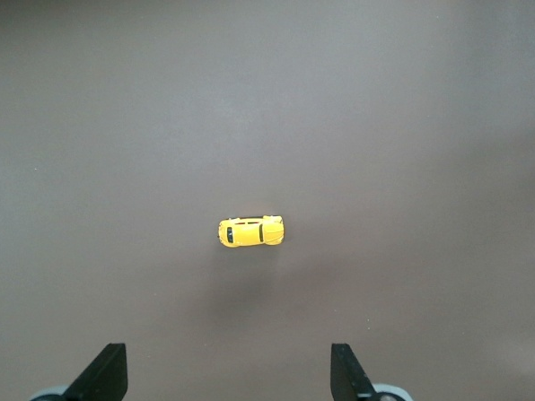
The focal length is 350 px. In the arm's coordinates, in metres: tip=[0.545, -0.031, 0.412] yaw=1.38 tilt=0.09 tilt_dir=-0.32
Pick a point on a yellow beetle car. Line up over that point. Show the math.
Yellow beetle car: at (242, 231)
Where the gripper would land: (249, 212)
Offset right in the image ≈ -0.010 m
Offset up in the image ≈ -0.024 m
Image right, in the arm's axes = (cos(yaw), sin(yaw)) = (cos(1.38), sin(1.38)) = (0.190, 0.982)
Image up, in the arm's axes = (-sin(yaw), cos(yaw)) = (-0.982, 0.190)
Move = offset right × image right + offset up × image up = -0.010 × (0.190, 0.982) + (-0.024) × (-0.982, 0.190) = (0.022, -0.014) m
Goal = tip + move = (0.545, -0.031) + (0.022, -0.014) = (0.567, -0.045) m
Length of the move = √(0.022² + (-0.014)²) = 0.026 m
Lined up before moving (within 0.02 m)? 0.026 ≥ 0.02, so no
